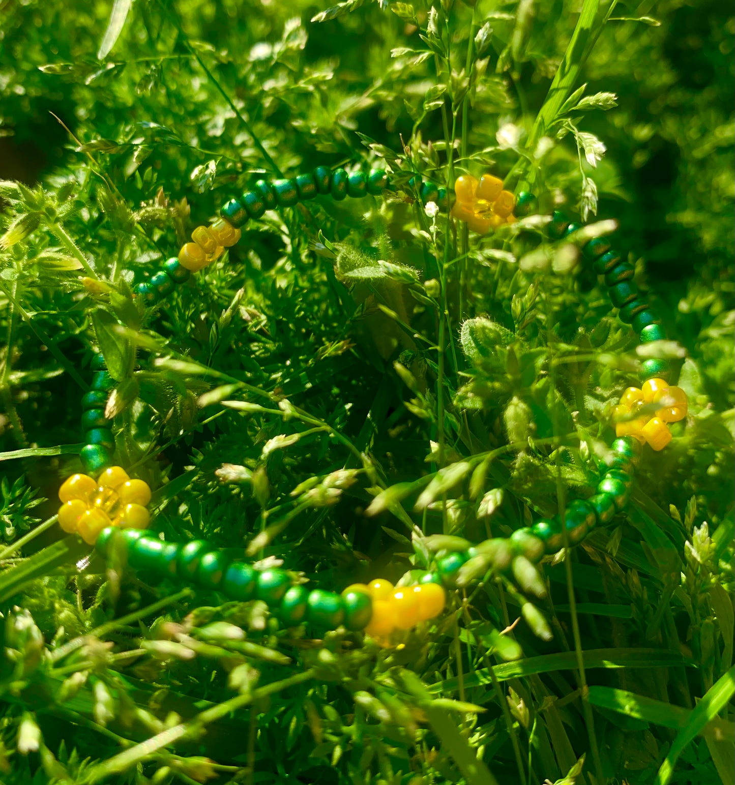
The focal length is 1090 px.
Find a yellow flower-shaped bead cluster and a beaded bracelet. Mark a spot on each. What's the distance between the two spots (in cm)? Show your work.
Yellow flower-shaped bead cluster: at (401, 605), depth ≈ 10.0 cm
Beaded bracelet: at (379, 600), depth ≈ 10.2 cm
Offset in the image plane ≈ 0.2 cm
Depth offset = 10.2 - 10.0 = 0.2 cm
Total distance = √(offset in the image plane² + depth offset²) = √(0.2² + 0.2²) = 0.3 cm
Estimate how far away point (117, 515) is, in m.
0.112
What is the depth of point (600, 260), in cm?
13.4
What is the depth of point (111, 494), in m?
0.112
